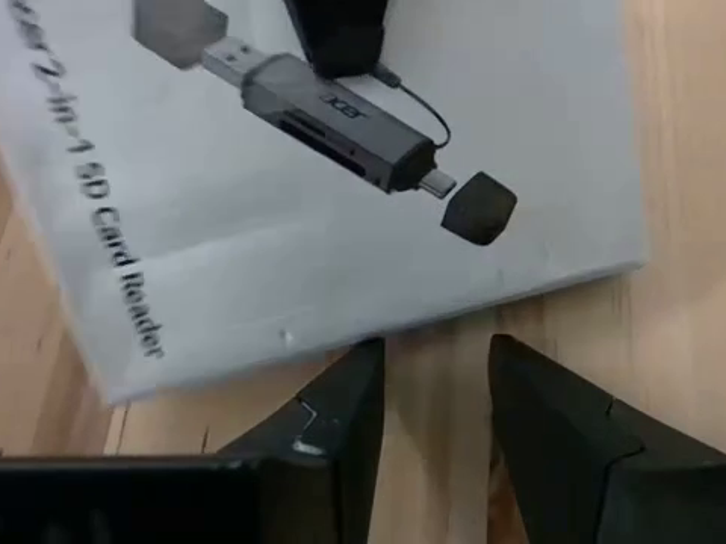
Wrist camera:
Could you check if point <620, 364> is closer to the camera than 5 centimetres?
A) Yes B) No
B
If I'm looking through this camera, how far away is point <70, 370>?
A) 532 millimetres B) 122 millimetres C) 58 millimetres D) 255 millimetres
B
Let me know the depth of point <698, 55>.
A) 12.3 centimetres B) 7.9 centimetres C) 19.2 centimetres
A
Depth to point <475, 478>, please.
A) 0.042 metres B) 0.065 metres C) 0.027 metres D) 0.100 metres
D
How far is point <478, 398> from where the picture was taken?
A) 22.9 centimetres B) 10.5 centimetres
B
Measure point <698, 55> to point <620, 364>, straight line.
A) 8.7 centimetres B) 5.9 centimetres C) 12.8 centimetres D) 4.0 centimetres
A
